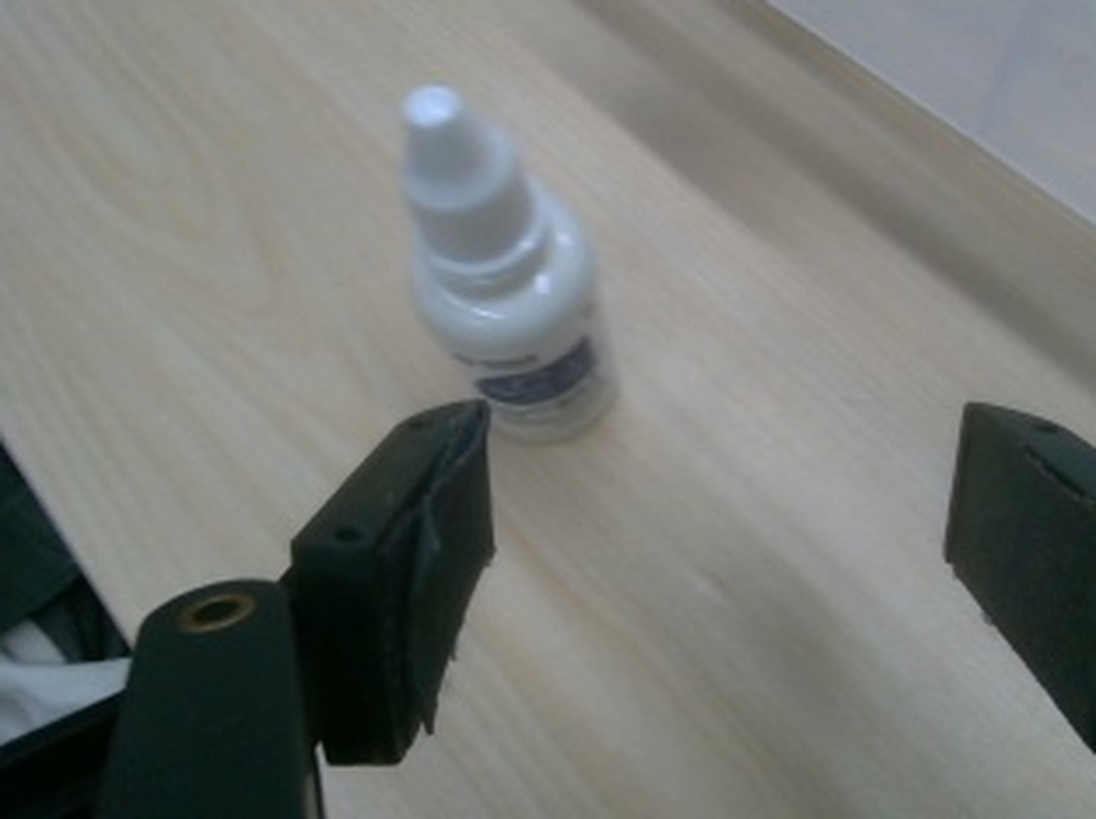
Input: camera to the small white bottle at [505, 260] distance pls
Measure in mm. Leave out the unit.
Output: 112
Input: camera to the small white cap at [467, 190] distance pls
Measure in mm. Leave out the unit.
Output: 102
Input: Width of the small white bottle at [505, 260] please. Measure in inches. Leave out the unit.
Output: 1.1
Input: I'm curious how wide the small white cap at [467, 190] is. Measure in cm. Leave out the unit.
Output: 1.6
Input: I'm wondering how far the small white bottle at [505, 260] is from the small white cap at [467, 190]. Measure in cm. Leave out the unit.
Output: 1.3
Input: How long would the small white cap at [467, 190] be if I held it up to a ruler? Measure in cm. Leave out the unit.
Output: 2.4
